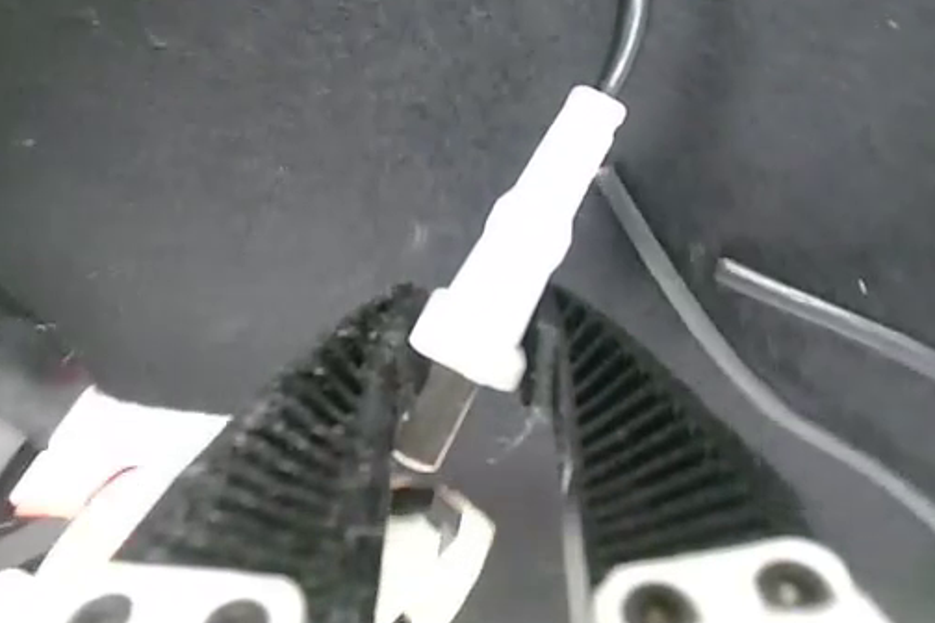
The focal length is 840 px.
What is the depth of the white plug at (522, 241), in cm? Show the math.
True size ≈ 4.6 cm
Edge pixels: (458, 371), (597, 92)
Apparent size = √((597 − 458)² + (371 − 92)²) = 312 px
Distance = focal length × true size / apparent size = 840 × 4.6 / 312 = 12.4 cm
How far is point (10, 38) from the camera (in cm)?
15.0
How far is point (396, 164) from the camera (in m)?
0.15
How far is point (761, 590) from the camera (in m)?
0.08
